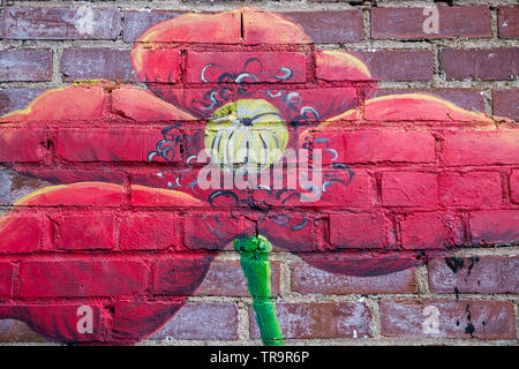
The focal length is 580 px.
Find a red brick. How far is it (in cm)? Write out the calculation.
Position in the image: (82, 278)
Endpoints: (20, 279), (147, 276)
Span in pixels = √((147 − 20)² + (279 − 276)²) = 127 px
True span ≈ 20.5 cm
Distance = focal length × true span / span in pixels = 580 × 20.5 / 127 = 93.6 cm
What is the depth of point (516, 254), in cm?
93.6
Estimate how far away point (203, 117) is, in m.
0.97
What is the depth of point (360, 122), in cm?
96.5
